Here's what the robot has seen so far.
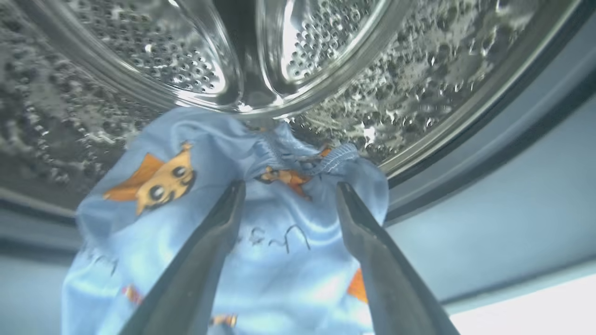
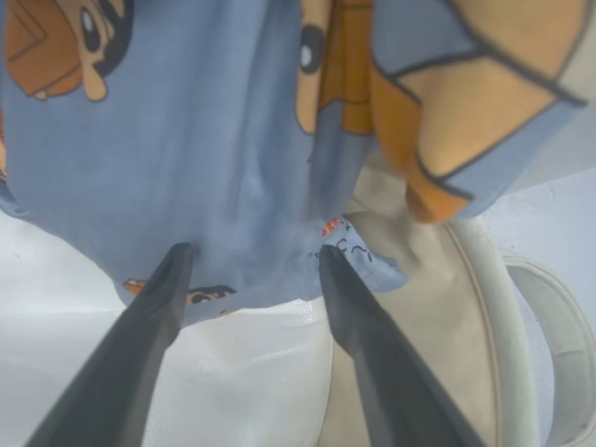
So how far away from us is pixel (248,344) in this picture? 21.2cm.
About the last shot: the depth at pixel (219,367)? 20.6cm.
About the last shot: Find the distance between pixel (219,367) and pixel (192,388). 2.0cm.
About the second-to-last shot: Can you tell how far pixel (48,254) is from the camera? 13.2cm.
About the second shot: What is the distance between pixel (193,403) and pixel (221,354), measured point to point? 3.3cm.
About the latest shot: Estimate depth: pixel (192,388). 19.8cm.
